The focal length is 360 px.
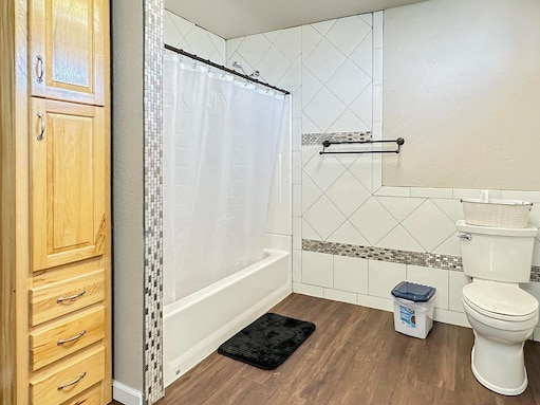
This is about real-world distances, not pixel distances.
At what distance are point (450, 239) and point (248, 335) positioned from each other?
5.20 ft

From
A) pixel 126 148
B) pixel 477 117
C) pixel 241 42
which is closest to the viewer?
pixel 126 148

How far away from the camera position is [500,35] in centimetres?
234

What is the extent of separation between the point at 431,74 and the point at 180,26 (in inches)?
78.6

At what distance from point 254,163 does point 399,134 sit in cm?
114

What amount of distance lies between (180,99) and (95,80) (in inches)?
20.5

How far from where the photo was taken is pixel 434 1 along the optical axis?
2.54 meters

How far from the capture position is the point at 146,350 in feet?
5.56

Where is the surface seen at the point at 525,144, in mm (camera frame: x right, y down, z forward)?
(1682, -381, 2300)

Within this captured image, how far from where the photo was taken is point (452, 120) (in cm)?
252

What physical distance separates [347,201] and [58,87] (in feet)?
7.03

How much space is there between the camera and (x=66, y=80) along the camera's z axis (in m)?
1.51

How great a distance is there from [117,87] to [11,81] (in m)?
0.42

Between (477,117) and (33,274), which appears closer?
(33,274)

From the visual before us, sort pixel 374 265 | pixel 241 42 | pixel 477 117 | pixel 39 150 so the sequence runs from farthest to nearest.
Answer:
pixel 241 42
pixel 374 265
pixel 477 117
pixel 39 150

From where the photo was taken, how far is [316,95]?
3051 mm

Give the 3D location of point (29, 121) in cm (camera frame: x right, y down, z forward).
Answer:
(-90, -31, 140)

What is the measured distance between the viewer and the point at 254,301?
270 cm

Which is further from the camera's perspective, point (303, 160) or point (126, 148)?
point (303, 160)

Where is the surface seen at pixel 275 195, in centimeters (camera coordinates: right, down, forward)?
(5, -7, 327)

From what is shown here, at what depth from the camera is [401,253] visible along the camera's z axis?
2.76 metres

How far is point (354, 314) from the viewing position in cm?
278
